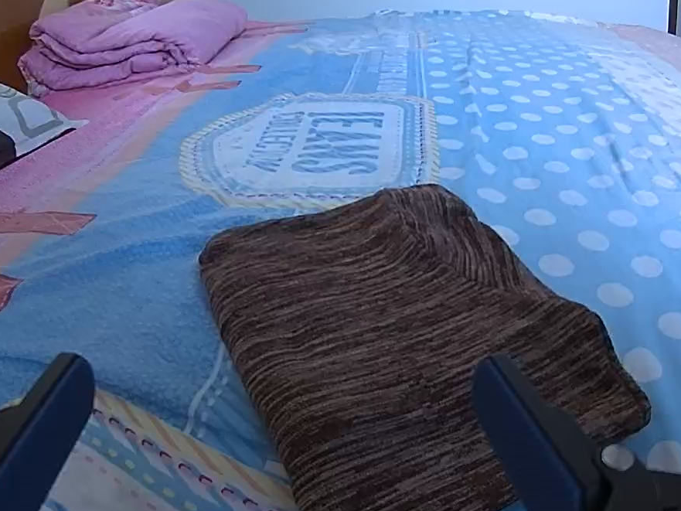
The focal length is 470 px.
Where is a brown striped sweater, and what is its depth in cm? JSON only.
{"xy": [407, 362], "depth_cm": 23.5}
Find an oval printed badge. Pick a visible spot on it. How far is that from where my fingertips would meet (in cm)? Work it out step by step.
Where the fingertips would meet: pixel (276, 346), depth ≈ 13.1 cm
Oval printed badge: pixel (307, 153), depth ≈ 54.6 cm
Ahead = object depth - fingertip depth = 54.6 - 13.1 = 41.5 cm
Right of the fingertips ≈ 3.4 cm
Down from the fingertips ≈ -11.6 cm
Total distance = √(ahead² + right² + down²) = √(41.5² + 3.4² + (-11.6)²) = 43.2 cm
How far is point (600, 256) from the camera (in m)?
0.320
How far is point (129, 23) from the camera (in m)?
1.004
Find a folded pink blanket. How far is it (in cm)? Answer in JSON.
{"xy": [138, 36], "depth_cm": 96.7}
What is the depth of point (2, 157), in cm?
62.2
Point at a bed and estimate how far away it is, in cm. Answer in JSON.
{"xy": [638, 175], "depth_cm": 40.3}
